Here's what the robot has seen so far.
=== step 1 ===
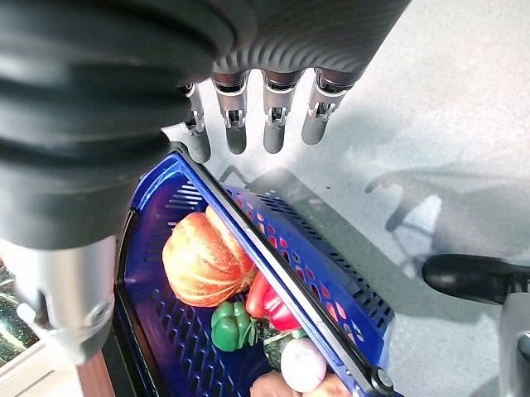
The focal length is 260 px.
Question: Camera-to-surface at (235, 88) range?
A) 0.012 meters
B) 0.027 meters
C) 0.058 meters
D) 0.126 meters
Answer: D

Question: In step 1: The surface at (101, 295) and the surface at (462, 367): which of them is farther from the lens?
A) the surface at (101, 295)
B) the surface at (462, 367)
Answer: B

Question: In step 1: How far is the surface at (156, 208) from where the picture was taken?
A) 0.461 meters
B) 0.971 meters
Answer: A

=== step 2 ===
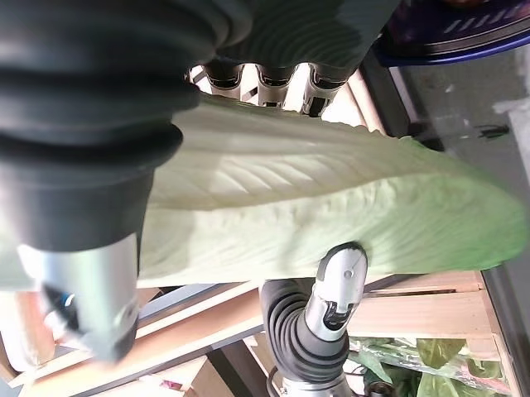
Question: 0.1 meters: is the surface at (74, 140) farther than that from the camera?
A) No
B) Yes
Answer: A

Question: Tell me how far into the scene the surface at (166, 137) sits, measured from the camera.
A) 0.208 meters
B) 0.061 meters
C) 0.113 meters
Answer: B

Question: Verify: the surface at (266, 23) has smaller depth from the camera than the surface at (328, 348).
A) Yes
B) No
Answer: A

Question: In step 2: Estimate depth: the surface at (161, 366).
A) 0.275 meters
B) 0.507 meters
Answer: B

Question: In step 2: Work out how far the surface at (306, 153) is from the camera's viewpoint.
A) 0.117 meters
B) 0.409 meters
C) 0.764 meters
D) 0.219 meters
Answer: A

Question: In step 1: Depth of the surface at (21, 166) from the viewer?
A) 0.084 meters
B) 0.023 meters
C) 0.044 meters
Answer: C

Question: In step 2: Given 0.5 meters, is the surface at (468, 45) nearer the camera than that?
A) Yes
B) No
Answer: A

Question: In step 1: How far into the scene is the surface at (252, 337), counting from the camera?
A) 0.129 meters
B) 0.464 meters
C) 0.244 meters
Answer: B

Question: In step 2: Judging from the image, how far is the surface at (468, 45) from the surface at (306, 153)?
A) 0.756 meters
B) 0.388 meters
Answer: B

